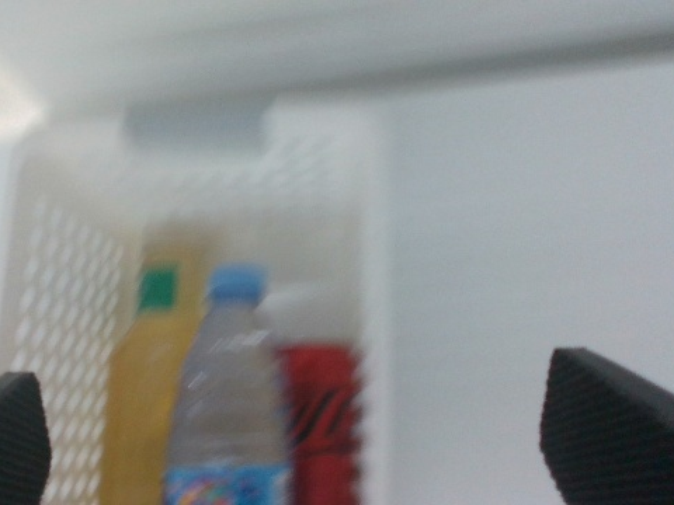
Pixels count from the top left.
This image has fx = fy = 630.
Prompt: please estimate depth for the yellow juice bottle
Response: 37.0 centimeters

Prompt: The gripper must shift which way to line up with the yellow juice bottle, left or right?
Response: left

